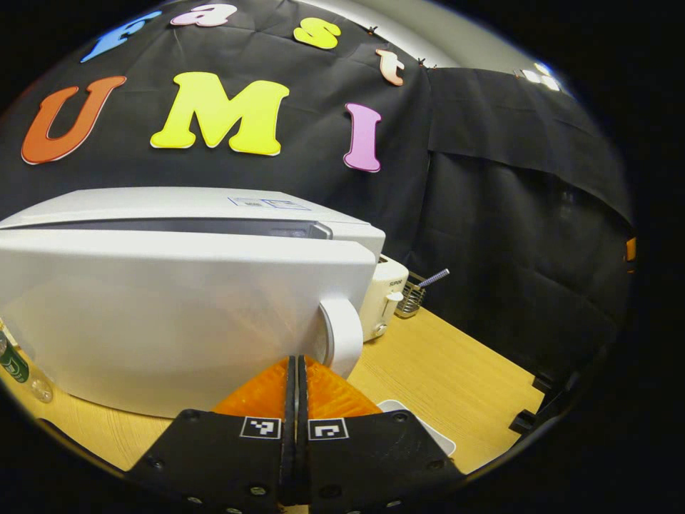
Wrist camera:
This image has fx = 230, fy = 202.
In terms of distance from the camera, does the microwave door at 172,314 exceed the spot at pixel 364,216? no
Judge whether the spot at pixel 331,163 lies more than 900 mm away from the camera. no
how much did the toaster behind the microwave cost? i can't tell what it cost from a photo.
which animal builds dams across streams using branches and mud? beavers build dams like that.
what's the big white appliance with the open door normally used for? heating up food
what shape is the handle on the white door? it's curved, like a rounded arch.
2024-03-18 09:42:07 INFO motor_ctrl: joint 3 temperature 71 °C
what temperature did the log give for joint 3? the log gave 71 °c for joint 3.
